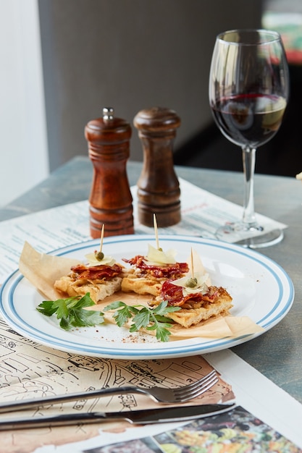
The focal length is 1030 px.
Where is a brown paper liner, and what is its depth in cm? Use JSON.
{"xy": [62, 266], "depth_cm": 97.9}
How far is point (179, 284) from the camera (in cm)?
89.6
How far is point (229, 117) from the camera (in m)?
1.080
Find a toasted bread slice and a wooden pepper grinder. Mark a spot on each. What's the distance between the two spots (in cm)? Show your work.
Toasted bread slice: pixel (89, 287), depth ≈ 93.3 cm
Wooden pepper grinder: pixel (109, 175), depth ≈ 111.1 cm
Difference in the image plane ≈ 11.1 cm
Depth difference = 111.1 - 93.3 = 17.8 cm
Total distance = sqrt(difference in the image plane^2 + depth difference^2) = sqrt(11.1^2 + 17.8^2) = 21.0 cm
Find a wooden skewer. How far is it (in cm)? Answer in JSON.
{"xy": [156, 231], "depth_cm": 96.9}
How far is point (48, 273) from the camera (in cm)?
96.3
